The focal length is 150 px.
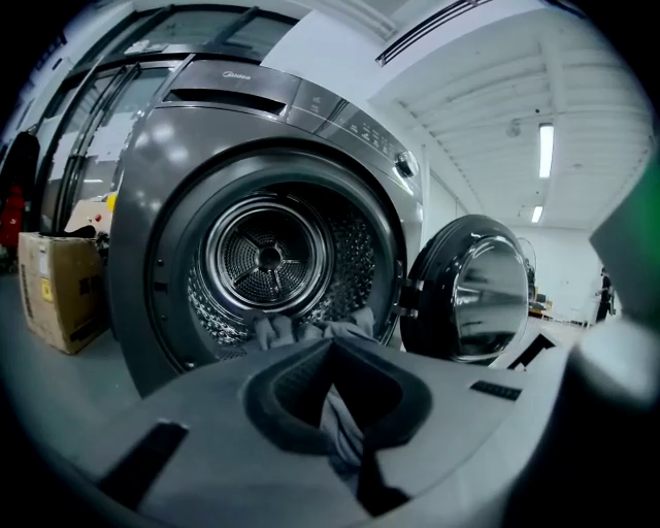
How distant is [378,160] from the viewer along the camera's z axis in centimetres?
26.1

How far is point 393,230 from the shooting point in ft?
1.054

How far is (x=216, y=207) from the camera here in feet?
0.528

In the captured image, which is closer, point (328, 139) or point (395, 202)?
point (328, 139)

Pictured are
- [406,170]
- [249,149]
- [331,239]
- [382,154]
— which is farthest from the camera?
[331,239]

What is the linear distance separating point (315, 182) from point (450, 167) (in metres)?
3.381

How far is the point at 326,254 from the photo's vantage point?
0.742 metres

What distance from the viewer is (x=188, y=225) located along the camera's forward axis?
0.477 ft

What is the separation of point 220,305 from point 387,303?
1.951 ft

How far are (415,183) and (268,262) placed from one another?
605 millimetres

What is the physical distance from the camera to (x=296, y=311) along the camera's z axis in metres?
0.695

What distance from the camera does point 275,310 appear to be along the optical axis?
660 millimetres

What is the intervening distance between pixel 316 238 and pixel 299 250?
9.5cm

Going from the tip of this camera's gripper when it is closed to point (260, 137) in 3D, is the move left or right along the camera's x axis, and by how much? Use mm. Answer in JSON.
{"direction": "left", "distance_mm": 98}

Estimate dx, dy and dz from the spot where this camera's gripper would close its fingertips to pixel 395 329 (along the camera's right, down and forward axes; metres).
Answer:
(0.154, 0.116, 0.246)

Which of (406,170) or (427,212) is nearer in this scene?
(406,170)

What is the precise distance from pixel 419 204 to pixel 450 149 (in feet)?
9.482

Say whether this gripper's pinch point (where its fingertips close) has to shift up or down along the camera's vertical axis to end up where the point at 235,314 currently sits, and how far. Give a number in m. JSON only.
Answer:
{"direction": "down", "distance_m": 0.156}

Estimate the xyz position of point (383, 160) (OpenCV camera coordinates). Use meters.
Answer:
(0.103, -0.202, 0.267)

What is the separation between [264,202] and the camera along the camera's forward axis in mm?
593

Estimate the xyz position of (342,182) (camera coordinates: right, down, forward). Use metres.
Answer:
(0.020, -0.134, 0.242)

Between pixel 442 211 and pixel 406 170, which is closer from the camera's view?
pixel 406 170

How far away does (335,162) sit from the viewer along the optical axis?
0.741ft

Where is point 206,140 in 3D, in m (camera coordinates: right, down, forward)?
(-0.150, -0.147, 0.129)

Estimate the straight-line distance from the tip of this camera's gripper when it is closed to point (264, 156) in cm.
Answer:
22.7

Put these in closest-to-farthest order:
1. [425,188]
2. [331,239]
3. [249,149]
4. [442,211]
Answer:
[249,149] < [331,239] < [425,188] < [442,211]

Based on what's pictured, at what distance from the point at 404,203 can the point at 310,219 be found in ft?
1.524
